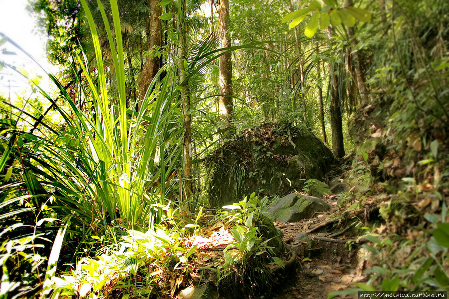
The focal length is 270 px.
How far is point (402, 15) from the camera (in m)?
1.60
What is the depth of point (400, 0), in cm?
160.9
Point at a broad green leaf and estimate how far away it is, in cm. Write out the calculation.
Position in the image: (295, 15)
Opposite edges: (281, 21), (309, 9)
Size in the image = √((309 − 281)² + (21 − 9)²) = 30 px
True size ≈ 21.3 cm
Distance from the camera = focal length × true size ÷ size in the image = 270 × 21.3 ÷ 30 = 191.7 cm
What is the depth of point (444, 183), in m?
1.49
